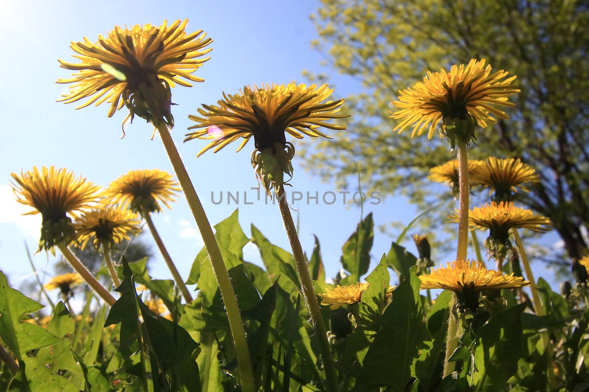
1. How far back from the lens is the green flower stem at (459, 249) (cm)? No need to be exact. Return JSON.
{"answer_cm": 21}
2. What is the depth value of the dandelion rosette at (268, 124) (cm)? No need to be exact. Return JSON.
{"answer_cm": 19}
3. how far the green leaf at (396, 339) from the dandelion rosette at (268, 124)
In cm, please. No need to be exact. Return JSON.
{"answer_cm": 7}
